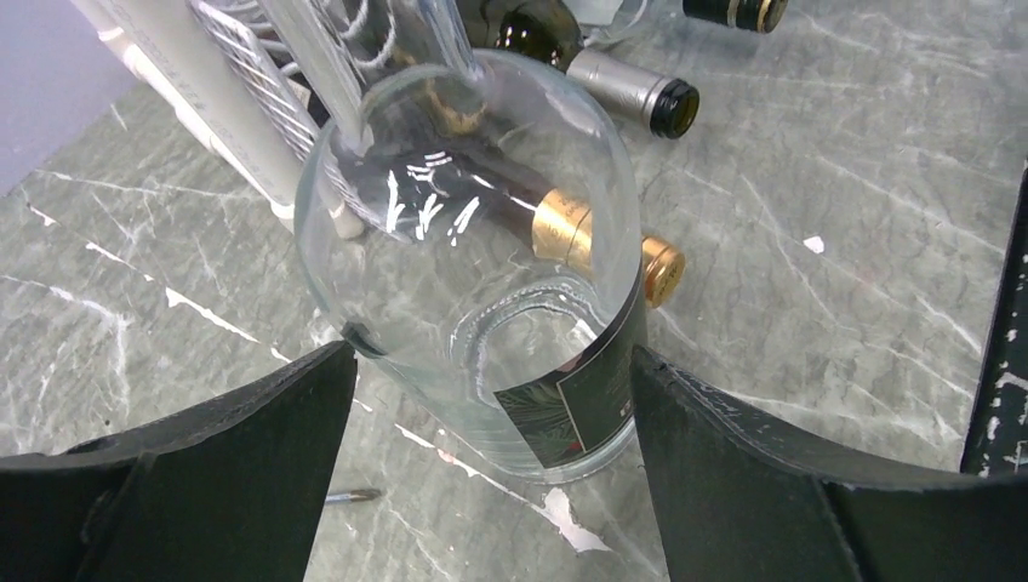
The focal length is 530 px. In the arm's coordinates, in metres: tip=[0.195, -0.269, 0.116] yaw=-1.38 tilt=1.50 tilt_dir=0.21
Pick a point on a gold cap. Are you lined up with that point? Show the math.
Gold cap: at (662, 255)
Spot straight below the gripper: (491, 355)
Error right in the image ≈ 0.057 m
Error up in the image ≈ 0.068 m
Image right, in the arm's axes = (cos(yaw), sin(yaw)) = (cos(-1.38), sin(-1.38)) = (0.190, -0.982)
Image up, in the arm's axes = (-sin(yaw), cos(yaw)) = (0.982, 0.190)
Move = error right × image right + error up × image up = 0.057 × (0.190, -0.982) + 0.068 × (0.982, 0.190) = (0.078, -0.043) m
Goal = tip + move = (0.195, -0.269) + (0.078, -0.043) = (0.273, -0.312) m
Length of the move = √(0.078² + (-0.043)²) = 0.089 m
Lined up (within 0.02 m)? 0.089 ≥ 0.02, so no
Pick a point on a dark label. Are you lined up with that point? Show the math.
Dark label: at (569, 409)
Spot straight below the gripper: (491, 355)
Error right in the image ≈ 0.020 m
Error up in the image ≈ -0.013 m
Image right, in the arm's axes = (cos(yaw), sin(yaw)) = (cos(-1.38), sin(-1.38)) = (0.190, -0.982)
Image up, in the arm's axes = (-sin(yaw), cos(yaw)) = (0.982, 0.190)
Move = error right × image right + error up × image up = 0.020 × (0.190, -0.982) + (-0.013) × (0.982, 0.190) = (-0.009, -0.022) m
Goal = tip + move = (0.195, -0.269) + (-0.009, -0.022) = (0.186, -0.291) m
Length of the move = √((-0.009)² + (-0.022)²) = 0.024 m
Lined up (within 0.02 m)? 0.024 ≥ 0.02, so no
